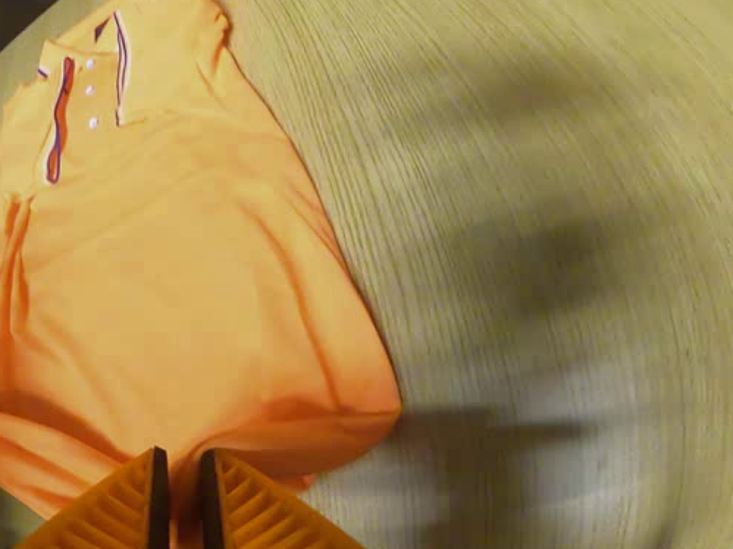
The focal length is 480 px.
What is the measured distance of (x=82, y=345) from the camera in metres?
0.241

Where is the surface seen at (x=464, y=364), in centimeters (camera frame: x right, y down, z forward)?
(4.2, 4.0, 18.6)

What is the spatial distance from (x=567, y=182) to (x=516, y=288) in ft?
0.182

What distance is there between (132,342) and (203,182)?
11.0 centimetres

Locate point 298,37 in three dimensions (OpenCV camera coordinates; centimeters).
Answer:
(-2.9, -16.5, 25.9)

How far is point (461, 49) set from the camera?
0.219 metres

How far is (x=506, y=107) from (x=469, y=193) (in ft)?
0.170

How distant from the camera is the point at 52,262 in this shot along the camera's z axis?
0.890ft

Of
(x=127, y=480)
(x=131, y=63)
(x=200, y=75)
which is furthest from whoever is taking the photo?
(x=131, y=63)

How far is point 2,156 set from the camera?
1.080 feet

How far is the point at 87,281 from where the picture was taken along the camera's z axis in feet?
0.837

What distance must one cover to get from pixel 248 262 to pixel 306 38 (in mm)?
162

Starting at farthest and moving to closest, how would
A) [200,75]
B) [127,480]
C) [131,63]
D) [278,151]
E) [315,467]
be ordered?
[131,63] > [200,75] > [278,151] > [315,467] > [127,480]

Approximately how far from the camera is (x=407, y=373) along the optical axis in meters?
0.191

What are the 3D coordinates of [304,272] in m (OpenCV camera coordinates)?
(-0.028, -0.001, 0.213)

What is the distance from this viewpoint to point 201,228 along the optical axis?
23.7 centimetres

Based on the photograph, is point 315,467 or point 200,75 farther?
point 200,75

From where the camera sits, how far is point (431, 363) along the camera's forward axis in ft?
0.624

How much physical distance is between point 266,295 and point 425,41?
17.3 cm

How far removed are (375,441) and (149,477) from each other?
0.091 meters

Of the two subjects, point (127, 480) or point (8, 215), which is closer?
point (127, 480)

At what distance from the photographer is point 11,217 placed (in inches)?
11.50

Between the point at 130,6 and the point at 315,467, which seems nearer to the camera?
the point at 315,467
